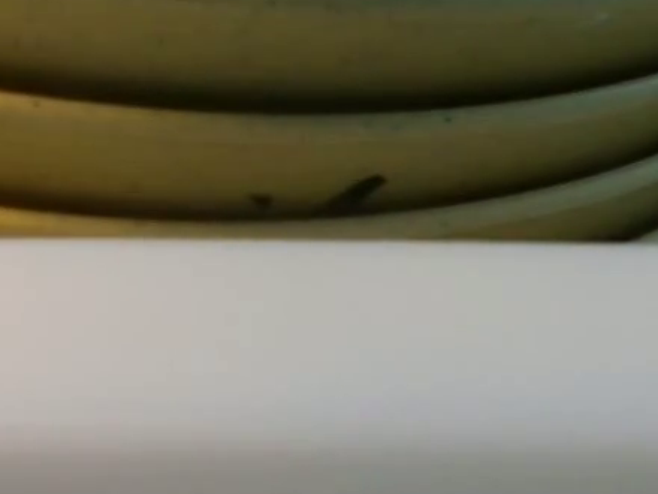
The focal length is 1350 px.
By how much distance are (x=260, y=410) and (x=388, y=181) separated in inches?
2.09

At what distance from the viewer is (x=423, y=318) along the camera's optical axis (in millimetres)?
120

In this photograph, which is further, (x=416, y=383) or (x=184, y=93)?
(x=184, y=93)

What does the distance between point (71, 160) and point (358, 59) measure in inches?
1.33

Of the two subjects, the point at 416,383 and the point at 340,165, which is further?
the point at 340,165

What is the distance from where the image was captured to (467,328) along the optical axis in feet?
0.387

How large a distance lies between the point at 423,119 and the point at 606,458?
0.060 m

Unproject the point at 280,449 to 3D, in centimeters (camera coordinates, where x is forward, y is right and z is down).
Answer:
(11.1, -0.4, 1.7)

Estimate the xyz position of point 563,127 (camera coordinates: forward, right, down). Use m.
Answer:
(0.165, 0.028, -0.015)

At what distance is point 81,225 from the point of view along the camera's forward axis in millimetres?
162

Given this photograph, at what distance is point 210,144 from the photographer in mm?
154

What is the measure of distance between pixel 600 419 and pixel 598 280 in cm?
1.7

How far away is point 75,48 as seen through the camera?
0.154 metres

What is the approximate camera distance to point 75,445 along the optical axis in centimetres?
11.3

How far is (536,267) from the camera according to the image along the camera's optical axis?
124 millimetres

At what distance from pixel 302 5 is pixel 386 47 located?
0.035 feet

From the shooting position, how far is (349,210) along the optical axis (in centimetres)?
16.2

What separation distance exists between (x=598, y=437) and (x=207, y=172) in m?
0.065

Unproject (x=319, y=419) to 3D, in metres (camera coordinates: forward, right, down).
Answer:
(0.112, -0.001, 0.014)

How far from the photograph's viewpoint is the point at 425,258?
0.414 feet
